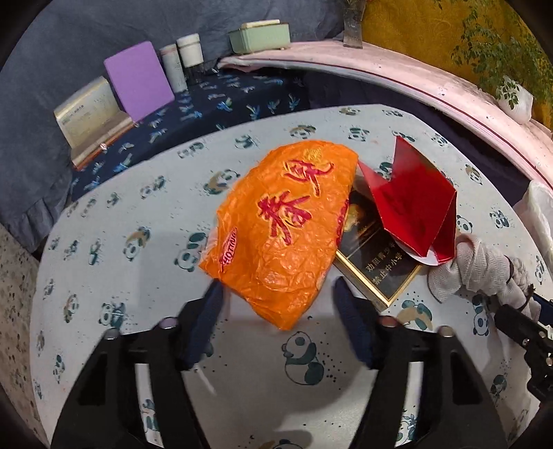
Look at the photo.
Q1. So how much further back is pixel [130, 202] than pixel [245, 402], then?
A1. 116 mm.

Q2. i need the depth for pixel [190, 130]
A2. 392 mm.

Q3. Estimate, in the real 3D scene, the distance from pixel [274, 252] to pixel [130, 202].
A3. 194 mm.

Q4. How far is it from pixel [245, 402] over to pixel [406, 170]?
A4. 183 mm.

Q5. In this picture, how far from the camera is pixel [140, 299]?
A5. 131 mm.

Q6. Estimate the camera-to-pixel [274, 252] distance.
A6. 116 mm.

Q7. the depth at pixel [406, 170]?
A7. 130 mm.

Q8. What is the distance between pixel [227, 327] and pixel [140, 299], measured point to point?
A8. 76 mm.

